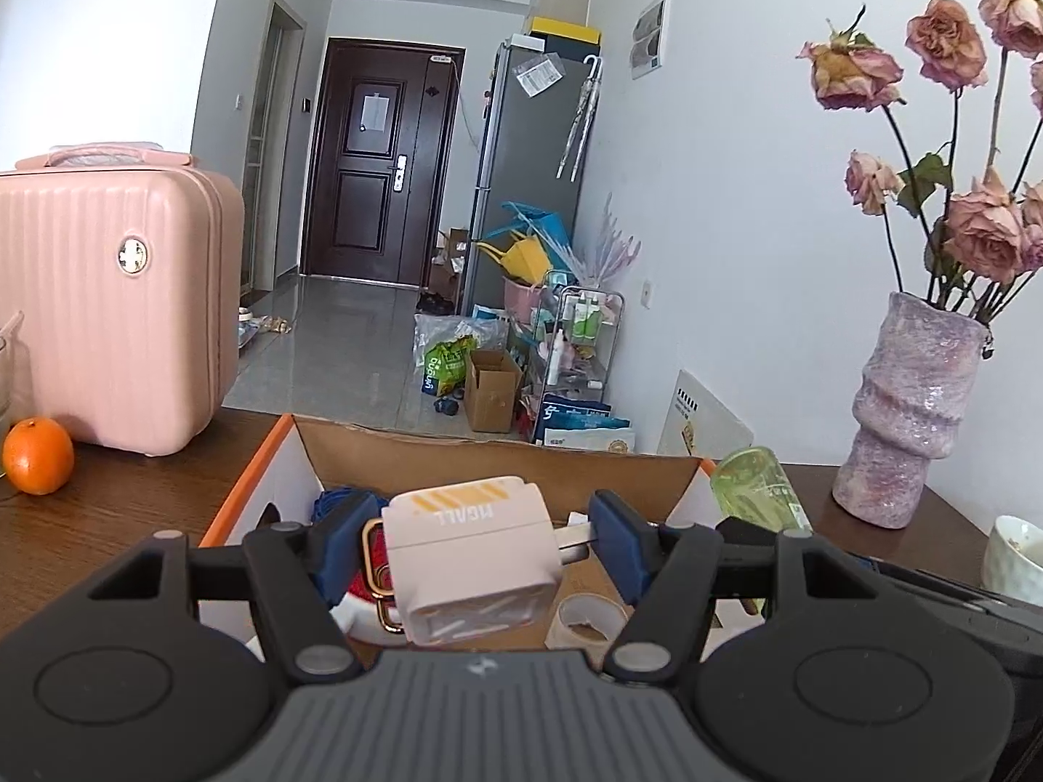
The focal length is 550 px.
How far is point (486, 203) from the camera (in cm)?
282.5
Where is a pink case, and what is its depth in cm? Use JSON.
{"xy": [89, 305], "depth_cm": 33.3}
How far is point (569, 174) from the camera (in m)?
2.808
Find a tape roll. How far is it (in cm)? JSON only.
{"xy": [586, 621], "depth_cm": 28.8}
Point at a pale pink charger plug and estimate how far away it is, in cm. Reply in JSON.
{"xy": [470, 556], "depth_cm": 12.3}
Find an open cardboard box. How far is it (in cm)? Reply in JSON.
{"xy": [459, 447], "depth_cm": 39.3}
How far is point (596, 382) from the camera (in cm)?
206.4
